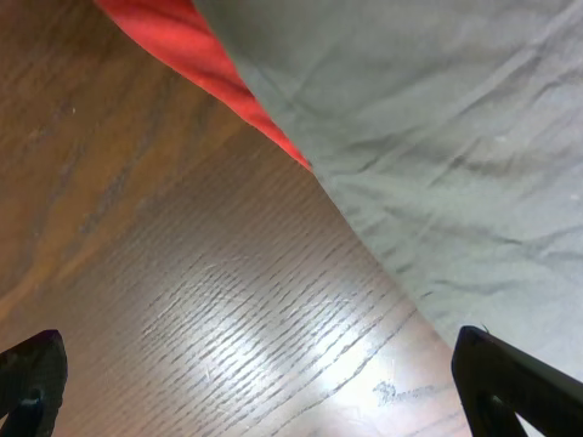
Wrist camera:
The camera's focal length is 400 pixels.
Measured from the camera, the spot at (x=117, y=318) is 0.22 m away.
Seen from the camera, the spot at (x=548, y=357) lies at a depth of 0.26 m.
Seen from the camera, the spot at (x=188, y=340) lies at a depth of 0.23 m.
By my estimate, the spot at (x=524, y=197) is 0.22 m from the camera.
Of the spot at (x=497, y=43) and the spot at (x=323, y=357), the camera is farther from the spot at (x=323, y=357).
Straight-line distance, the spot at (x=188, y=340) to the spot at (x=117, y=318): 0.04 m.
